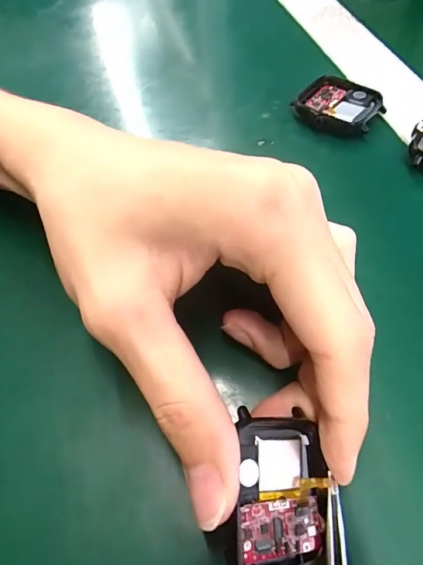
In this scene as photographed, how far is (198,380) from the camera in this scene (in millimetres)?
113

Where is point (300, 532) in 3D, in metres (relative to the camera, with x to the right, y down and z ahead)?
(0.027, 0.076, 0.119)

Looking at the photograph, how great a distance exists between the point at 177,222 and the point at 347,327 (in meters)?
0.055

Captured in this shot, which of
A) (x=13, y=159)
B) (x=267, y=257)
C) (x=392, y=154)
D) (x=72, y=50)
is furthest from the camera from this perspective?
(x=72, y=50)

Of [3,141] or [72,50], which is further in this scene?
[72,50]

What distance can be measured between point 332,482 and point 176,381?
6.0 cm

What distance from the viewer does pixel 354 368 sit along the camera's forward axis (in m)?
0.110

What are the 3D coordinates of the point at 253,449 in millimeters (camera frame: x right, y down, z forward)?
(13, 50, 118)

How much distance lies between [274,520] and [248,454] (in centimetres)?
2.1

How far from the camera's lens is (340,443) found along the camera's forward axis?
0.119 meters

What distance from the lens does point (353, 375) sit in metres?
0.111

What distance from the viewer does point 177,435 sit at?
4.35 inches

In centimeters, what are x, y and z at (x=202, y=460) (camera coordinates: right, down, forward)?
(-0.2, 4.9, 10.8)

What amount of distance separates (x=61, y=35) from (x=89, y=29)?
0.025 metres

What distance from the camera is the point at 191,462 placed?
0.110m

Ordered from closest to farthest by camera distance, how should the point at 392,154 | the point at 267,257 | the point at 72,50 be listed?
the point at 267,257 → the point at 392,154 → the point at 72,50

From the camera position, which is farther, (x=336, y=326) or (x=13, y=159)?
(x=13, y=159)

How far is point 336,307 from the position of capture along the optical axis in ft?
0.346

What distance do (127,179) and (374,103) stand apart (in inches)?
7.01

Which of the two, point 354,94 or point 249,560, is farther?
point 354,94

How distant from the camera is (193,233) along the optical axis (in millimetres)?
111

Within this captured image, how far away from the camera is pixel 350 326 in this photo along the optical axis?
0.106m

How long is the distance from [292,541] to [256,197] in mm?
101
